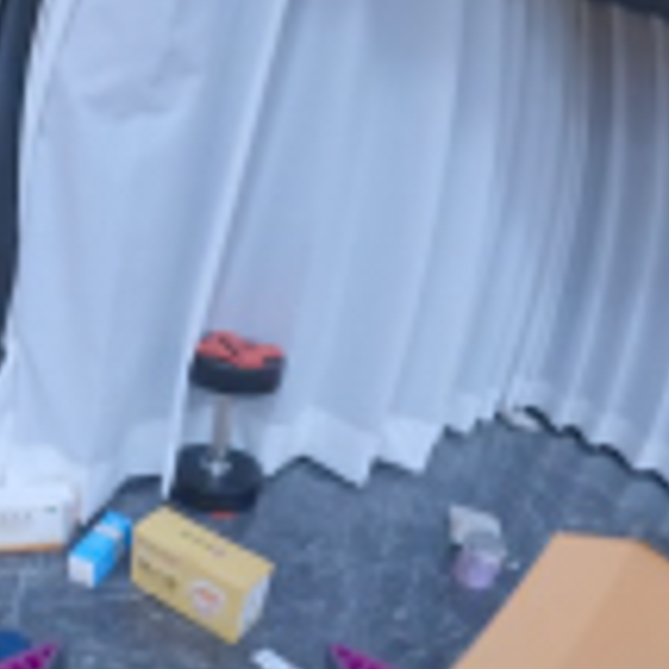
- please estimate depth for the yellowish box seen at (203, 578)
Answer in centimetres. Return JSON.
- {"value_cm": 58.6}
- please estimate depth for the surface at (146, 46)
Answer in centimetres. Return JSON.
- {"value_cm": 53.2}
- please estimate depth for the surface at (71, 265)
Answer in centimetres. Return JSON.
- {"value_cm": 60.6}
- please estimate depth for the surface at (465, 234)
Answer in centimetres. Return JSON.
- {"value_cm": 101.4}
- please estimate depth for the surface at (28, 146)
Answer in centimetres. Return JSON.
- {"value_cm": 55.8}
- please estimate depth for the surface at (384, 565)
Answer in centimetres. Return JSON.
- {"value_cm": 83.0}
